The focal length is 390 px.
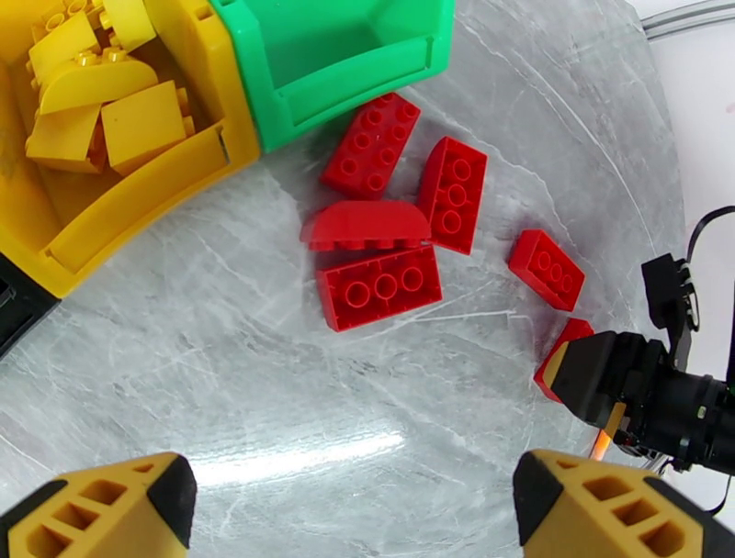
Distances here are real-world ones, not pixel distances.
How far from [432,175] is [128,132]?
0.535ft

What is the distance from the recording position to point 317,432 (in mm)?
220

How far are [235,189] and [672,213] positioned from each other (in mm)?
503

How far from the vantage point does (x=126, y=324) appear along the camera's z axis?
17.8cm

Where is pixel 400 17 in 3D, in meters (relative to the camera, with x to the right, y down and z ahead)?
(0.025, -0.157, 0.181)

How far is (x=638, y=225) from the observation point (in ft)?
1.06

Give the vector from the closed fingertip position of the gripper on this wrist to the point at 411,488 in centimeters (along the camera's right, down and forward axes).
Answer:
(3.7, 9.5, 15.7)

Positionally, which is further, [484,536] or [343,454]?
[484,536]

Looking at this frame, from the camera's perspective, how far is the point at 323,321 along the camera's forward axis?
21.5cm

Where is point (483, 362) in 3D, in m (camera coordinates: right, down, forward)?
(0.089, 0.052, 0.257)

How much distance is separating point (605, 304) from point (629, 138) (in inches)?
7.47

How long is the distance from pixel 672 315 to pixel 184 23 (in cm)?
33.8

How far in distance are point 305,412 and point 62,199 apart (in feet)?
0.61

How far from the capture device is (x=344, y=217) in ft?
0.59

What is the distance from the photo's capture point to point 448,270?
24.0 centimetres

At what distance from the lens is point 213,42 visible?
0.11 metres

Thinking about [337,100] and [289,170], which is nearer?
[337,100]

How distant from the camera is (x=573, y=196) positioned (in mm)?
278

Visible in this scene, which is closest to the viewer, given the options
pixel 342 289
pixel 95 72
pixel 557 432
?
pixel 95 72

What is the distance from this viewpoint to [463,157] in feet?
0.72

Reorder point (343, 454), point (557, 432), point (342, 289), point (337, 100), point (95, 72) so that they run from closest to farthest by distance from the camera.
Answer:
point (95, 72) < point (337, 100) < point (342, 289) < point (343, 454) < point (557, 432)

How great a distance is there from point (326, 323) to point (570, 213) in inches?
8.57

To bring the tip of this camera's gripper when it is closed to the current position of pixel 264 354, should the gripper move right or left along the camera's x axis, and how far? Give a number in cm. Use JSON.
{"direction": "left", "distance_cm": 5.3}

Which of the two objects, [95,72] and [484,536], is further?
[484,536]

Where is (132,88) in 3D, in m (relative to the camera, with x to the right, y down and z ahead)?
(-0.105, -0.093, 0.138)

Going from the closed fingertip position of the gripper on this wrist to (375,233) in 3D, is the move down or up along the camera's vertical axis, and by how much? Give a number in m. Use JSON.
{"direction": "up", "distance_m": 0.075}

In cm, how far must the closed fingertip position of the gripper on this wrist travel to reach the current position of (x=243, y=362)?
12.9
